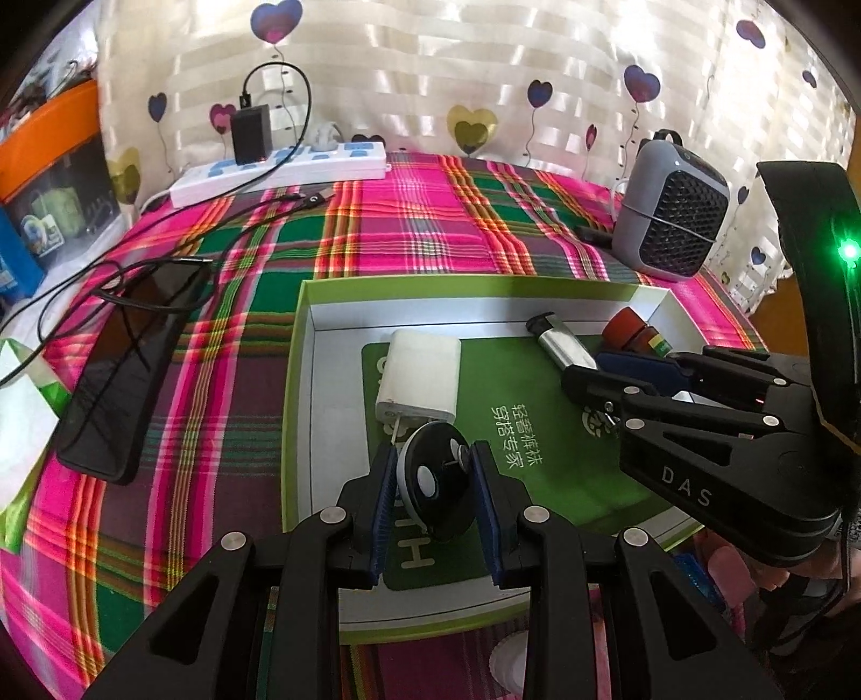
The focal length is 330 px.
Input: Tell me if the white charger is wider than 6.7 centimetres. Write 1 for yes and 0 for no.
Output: 0
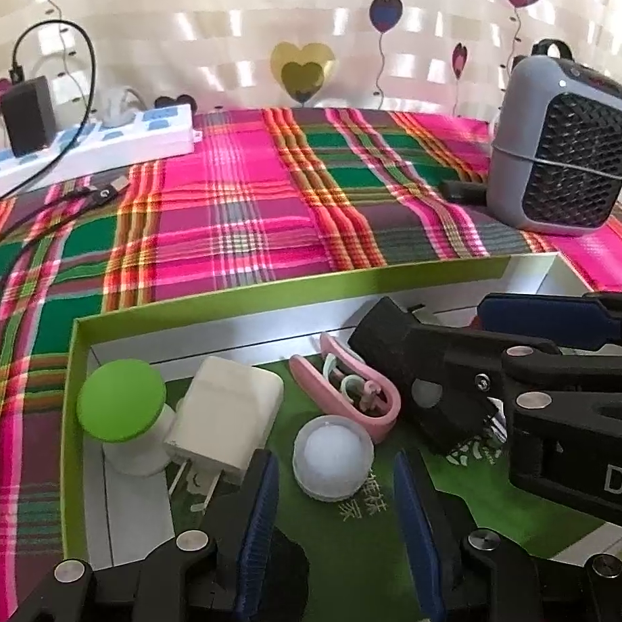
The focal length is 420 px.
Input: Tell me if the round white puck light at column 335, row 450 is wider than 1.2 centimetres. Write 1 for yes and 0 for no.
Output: 1
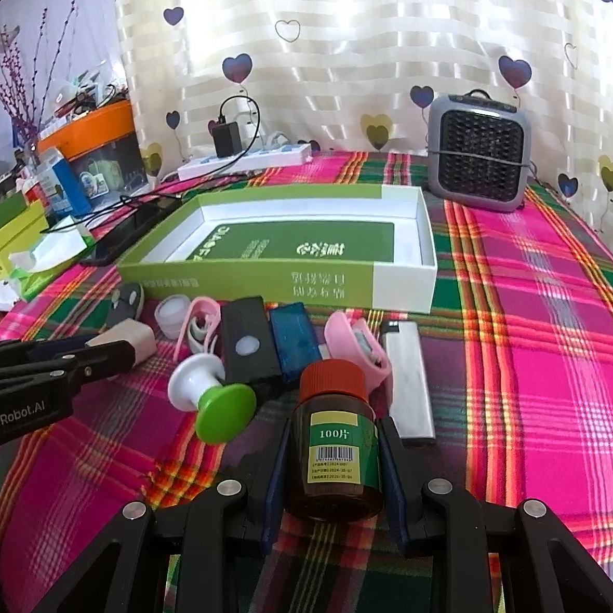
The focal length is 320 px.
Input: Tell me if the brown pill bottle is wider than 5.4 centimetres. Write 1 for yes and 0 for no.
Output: 0
